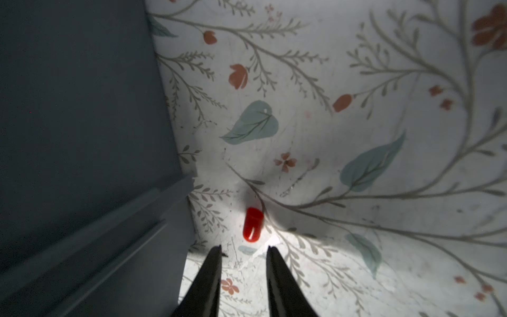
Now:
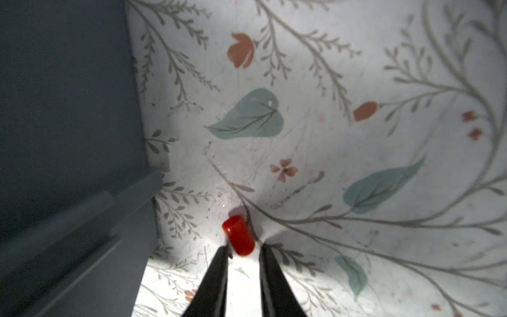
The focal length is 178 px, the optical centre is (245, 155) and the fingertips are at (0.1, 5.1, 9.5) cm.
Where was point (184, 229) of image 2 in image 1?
[214, 223]
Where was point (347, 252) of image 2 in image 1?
[355, 229]
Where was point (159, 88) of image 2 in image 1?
[184, 114]
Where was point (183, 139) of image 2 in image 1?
[205, 150]
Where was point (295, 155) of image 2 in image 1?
[292, 148]
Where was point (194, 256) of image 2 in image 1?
[224, 246]
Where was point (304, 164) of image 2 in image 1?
[300, 155]
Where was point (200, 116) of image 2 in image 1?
[215, 129]
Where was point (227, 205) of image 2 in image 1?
[244, 198]
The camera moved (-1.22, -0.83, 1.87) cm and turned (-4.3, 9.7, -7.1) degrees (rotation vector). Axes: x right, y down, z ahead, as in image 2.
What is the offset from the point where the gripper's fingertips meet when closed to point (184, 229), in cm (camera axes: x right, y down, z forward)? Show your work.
Match in image 1: (214, 223)
Lens distortion: small
With the camera's turn undone = (214, 223) rotated by (4.3, -9.7, 7.1) degrees = (175, 205)
Parallax in y = 205 - 229 = -24 px
Pixels from centre = 205 - 155 = 50 px
Depth = (focal length * move down - pixels from centre * move ahead) / parallax = (178 * (-0.83) - 50 * 1.87) / (-24) = (-147.74 - 93.5) / (-24) = -241.24 / (-24) = 10.1 cm
Right of the camera ~ -3.5 cm
Down from the camera ~ 3.9 cm
From the fingertips = (right, down, depth) - fingertips = (-3.5, 3.9, 10.1) - (0.1, 5.1, 9.5) = (-3.6, -1.2, 0.6) cm
Would closing now pinch that exact spot? maybe
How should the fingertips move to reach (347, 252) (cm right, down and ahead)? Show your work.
Match in image 1: (355, 229)
Lens distortion: small
With the camera's turn undone = (355, 229) rotated by (4.3, -9.7, 7.1) degrees = (307, 219)
Parallax in x = 307 - 347 = -40 px
Pixels from centre = 307 - 245 = 62 px
Depth = (focal length * move right - pixels from centre * move ahead) / parallax = (178 * (-1.22) - 62 * 1.87) / (-40) = (-217.16 - 115.94) / (-40) = -333.1 / (-40) = 8.3 cm
Right of the camera ~ 4.8 cm
Down from the camera ~ 4.2 cm
From the fingertips = (right, down, depth) - fingertips = (4.8, 4.2, 8.3) - (0.1, 5.1, 9.5) = (4.7, -0.9, -1.2) cm
Would closing now pinch that exact spot? maybe
